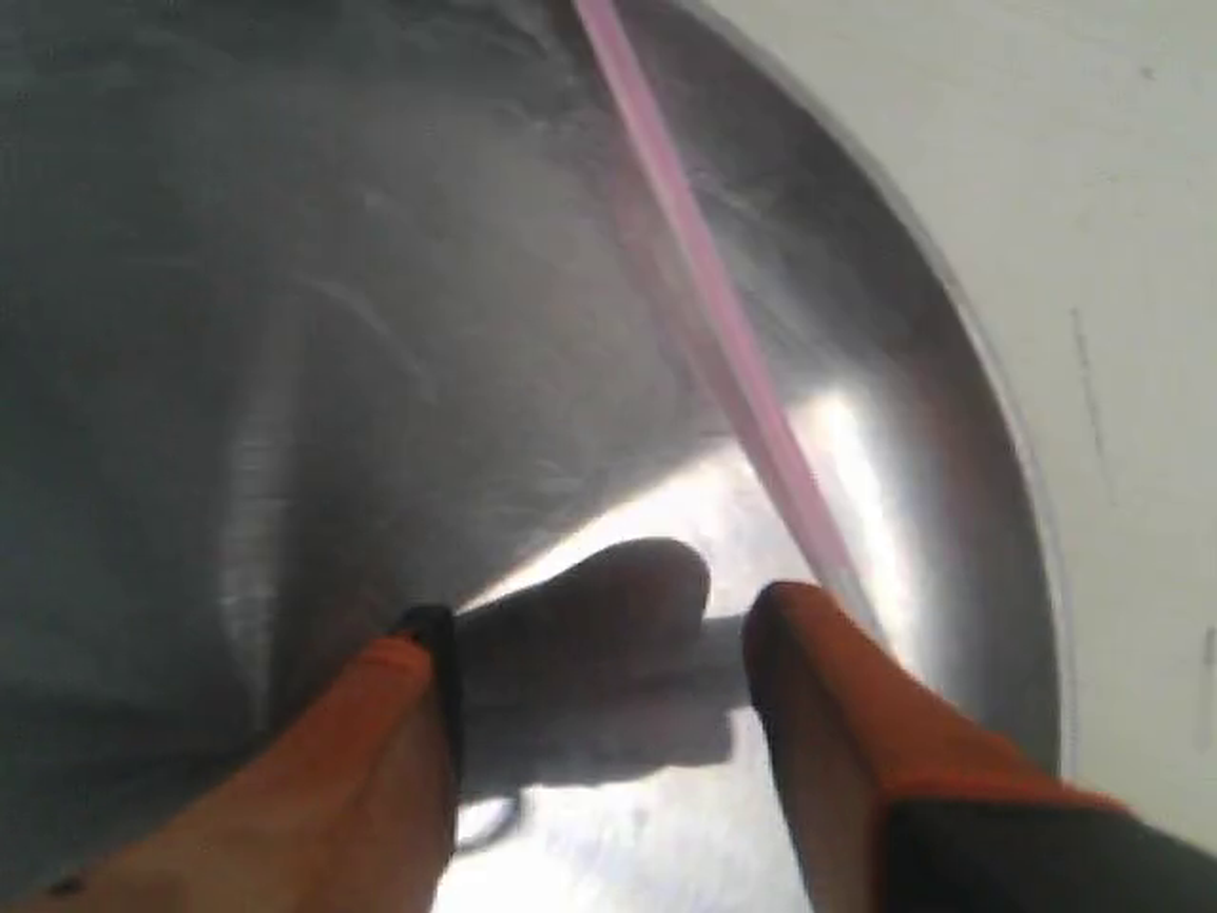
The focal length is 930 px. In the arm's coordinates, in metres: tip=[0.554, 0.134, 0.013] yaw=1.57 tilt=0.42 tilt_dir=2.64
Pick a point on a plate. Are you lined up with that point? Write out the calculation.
Plate: at (286, 286)
Going straight down, the gripper lands at: (557, 617)
Gap right in the image ≈ -0.042 m
Gap up in the image ≈ 0.051 m
Image right, in the arm's axes = (cos(yaw), sin(yaw)) = (cos(1.57), sin(1.57)) = (0.001, 1.000)
Image up, in the arm's axes = (-sin(yaw), cos(yaw)) = (-1.000, 0.001)
Move = gap right × image right + gap up × image up = -0.042 × (0.001, 1.000) + 0.051 × (-1.000, 0.001) = (-0.051, -0.042) m
New position = tip + move = (0.554, 0.134) + (-0.051, -0.042) = (0.503, 0.092) m
Distance to move = √((-0.051)² + (-0.042)²) = 0.066 m
Lined up (within 0.02 m)? 0.066 ≥ 0.02, so no
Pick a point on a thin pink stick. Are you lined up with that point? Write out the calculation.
Thin pink stick: at (695, 267)
Going straight down, the gripper lands at: (557, 617)
Gap right in the image ≈ 0.024 m
Gap up in the image ≈ 0.058 m
Image right, in the arm's axes = (cos(yaw), sin(yaw)) = (cos(1.57), sin(1.57)) = (0.001, 1.000)
Image up, in the arm's axes = (-sin(yaw), cos(yaw)) = (-1.000, 0.001)
Move = gap right × image right + gap up × image up = 0.024 × (0.001, 1.000) + 0.058 × (-1.000, 0.001) = (-0.058, 0.024) m
New position = tip + move = (0.554, 0.134) + (-0.058, 0.024) = (0.496, 0.158) m
Distance to move = √((-0.058)² + 0.024²) = 0.063 m
Lined up (within 0.02 m)? 0.063 ≥ 0.02, so no
